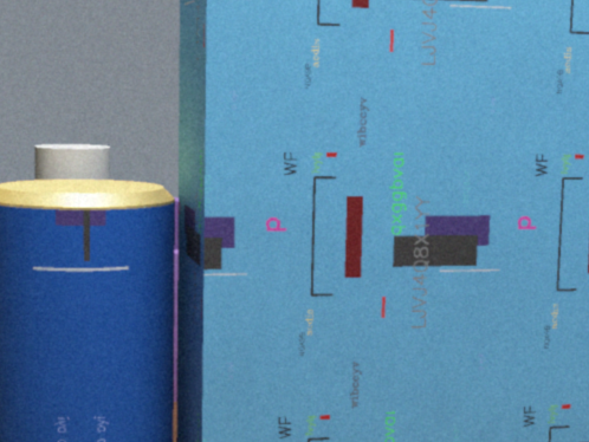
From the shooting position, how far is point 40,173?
503 millimetres

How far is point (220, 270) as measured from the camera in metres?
0.42

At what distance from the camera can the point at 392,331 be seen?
1.439 feet

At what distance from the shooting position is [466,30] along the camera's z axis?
1.420 ft

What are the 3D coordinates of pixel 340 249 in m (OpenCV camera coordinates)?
(0.015, 0.010, 0.431)

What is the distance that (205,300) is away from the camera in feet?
1.38

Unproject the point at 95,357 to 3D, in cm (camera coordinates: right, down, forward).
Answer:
(-6.7, 4.6, 42.3)

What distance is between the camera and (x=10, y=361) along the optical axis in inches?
16.87

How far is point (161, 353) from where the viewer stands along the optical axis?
0.44 metres

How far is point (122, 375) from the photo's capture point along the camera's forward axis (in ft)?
1.40

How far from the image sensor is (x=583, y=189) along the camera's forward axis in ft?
1.48
